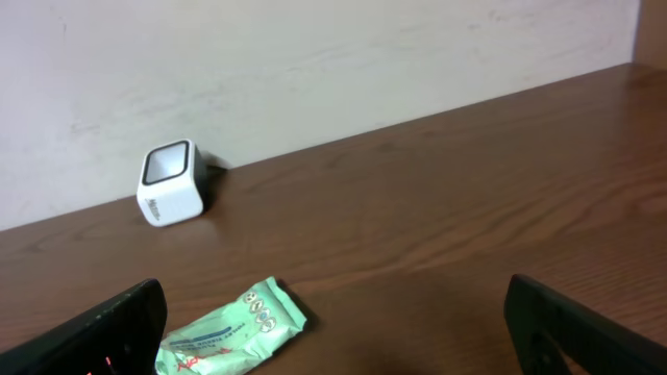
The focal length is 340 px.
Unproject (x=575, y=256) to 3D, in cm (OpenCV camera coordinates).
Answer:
(20.4, 5.9, 27.8)

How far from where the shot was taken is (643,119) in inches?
16.37

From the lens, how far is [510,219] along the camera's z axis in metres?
0.334

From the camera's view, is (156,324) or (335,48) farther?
(335,48)

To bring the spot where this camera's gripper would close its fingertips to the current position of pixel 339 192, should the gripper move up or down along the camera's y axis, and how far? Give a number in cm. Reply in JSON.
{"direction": "up", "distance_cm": 2.7}

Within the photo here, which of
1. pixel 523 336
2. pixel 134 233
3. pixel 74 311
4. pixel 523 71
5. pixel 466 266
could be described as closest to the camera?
pixel 523 336

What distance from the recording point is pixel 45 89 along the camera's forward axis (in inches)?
20.93

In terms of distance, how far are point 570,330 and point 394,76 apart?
1.732 feet

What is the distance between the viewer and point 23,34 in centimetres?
49.3

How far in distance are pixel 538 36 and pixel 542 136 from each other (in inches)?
8.04

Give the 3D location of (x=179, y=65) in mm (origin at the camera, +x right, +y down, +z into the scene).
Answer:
(-235, -189, 525)

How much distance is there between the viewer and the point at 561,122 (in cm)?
46.1

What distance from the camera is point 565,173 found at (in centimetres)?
36.9

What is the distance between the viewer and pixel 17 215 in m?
0.644

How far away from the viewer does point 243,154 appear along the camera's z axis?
0.608 metres

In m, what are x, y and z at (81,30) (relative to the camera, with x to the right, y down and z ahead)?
(-0.367, -0.230, 0.494)

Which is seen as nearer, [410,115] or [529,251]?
[529,251]

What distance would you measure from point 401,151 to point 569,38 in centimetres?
33.6

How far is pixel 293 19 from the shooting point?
0.501 meters

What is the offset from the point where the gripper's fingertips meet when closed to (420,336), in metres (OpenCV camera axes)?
(0.069, 0.080, 0.162)

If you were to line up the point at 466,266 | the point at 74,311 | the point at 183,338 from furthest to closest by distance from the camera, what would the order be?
1. the point at 74,311
2. the point at 466,266
3. the point at 183,338

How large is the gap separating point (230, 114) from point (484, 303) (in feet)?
1.542

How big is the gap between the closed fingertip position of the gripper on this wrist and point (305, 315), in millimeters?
224

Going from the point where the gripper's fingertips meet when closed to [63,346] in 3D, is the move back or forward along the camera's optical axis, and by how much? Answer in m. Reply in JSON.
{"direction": "back", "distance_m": 0.033}

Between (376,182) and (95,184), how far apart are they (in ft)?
1.719

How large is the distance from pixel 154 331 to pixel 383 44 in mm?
525

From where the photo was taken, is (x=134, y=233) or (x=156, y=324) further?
(x=134, y=233)
